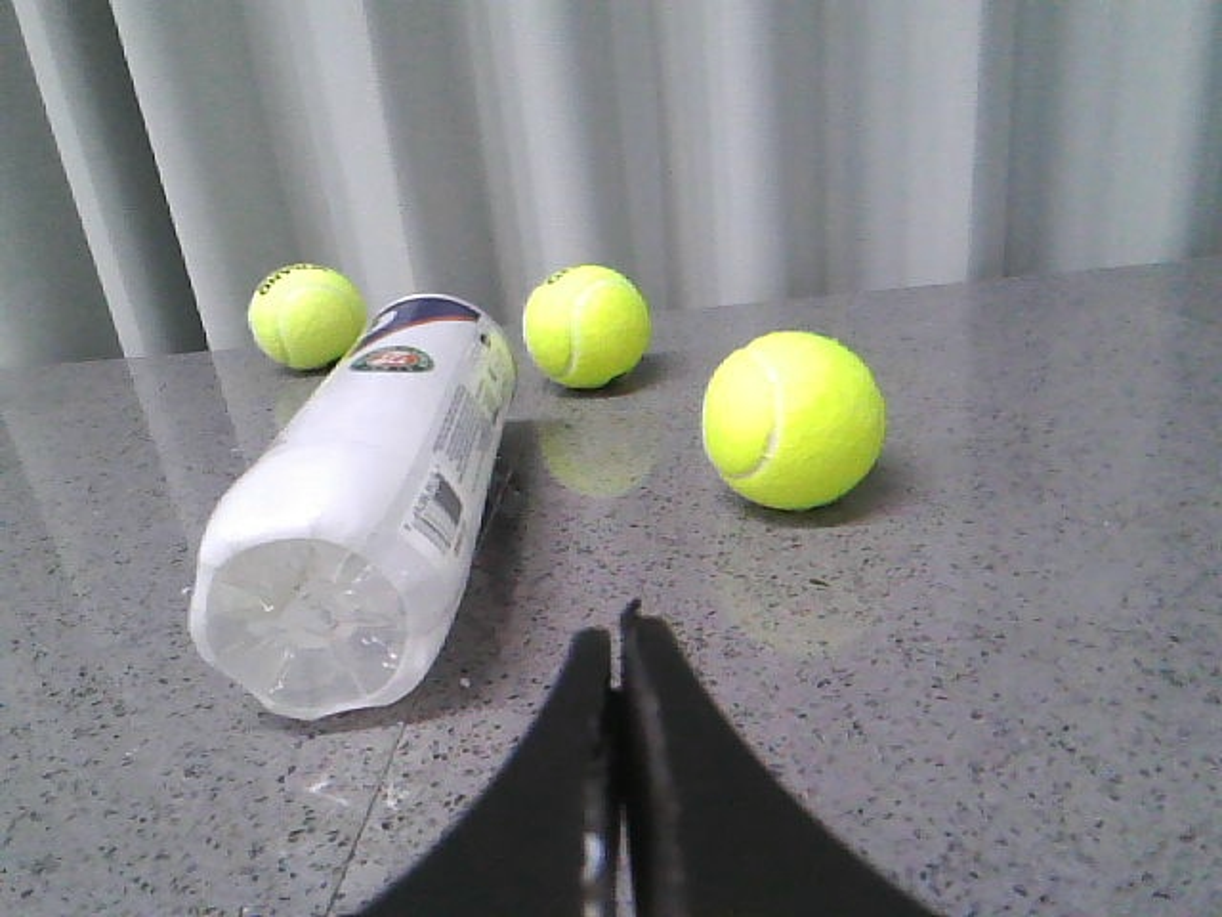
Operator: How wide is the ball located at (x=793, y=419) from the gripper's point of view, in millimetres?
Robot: Maybe 67 millimetres.
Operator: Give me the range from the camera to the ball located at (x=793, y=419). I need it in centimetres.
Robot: That's 33 centimetres.
